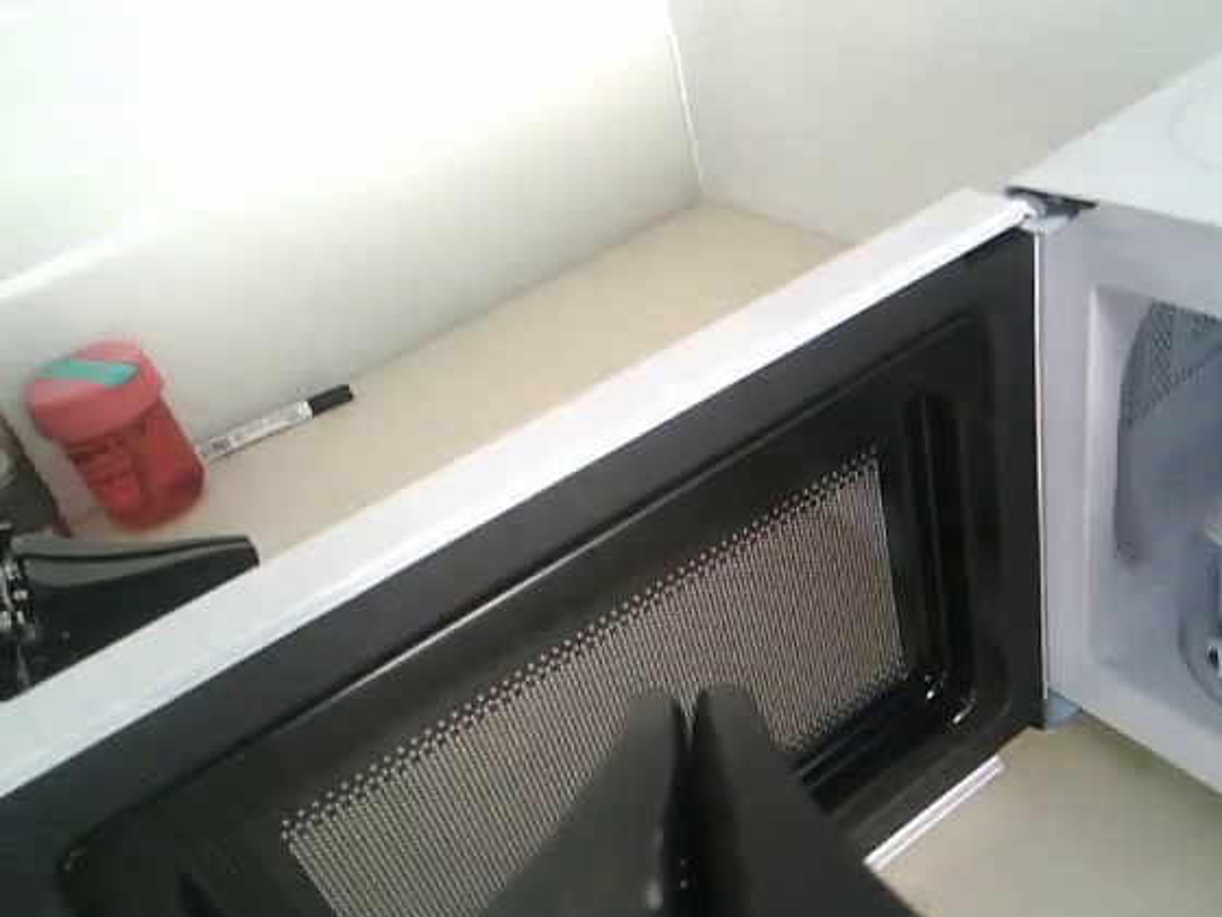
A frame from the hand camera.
Could you figure out which of the red jar and the black-and-white marker is farther away? -> The black-and-white marker.
The red jar — how long is it? Roughly is fine. -> 14 cm.
I'd like to know the distance between the black-and-white marker @ (x=273, y=422) and the red jar @ (x=101, y=426). Roughly is fine. -> 16 cm.
